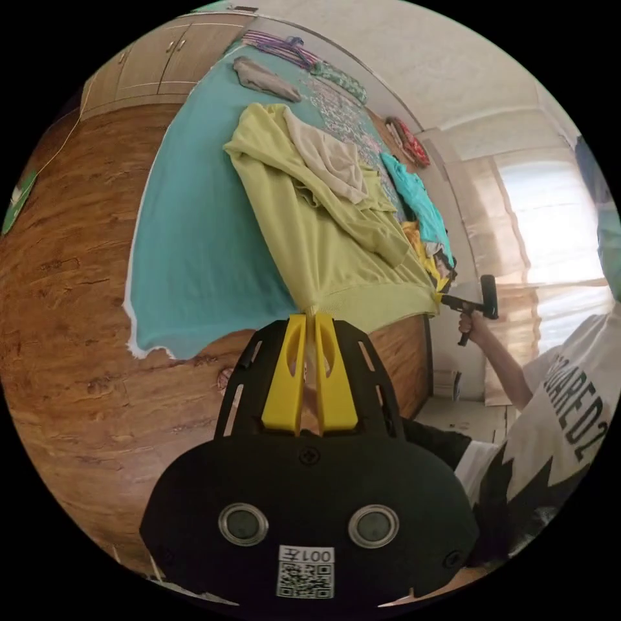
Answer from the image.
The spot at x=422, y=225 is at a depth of 61.2 cm.
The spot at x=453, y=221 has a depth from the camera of 127.1 cm.
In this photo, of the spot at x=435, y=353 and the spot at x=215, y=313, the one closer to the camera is the spot at x=215, y=313.
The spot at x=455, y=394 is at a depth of 143.4 cm.
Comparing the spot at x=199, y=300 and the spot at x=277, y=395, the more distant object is the spot at x=199, y=300.
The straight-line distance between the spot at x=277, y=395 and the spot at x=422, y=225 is 81.2 cm.
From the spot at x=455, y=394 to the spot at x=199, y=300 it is 217.6 cm.
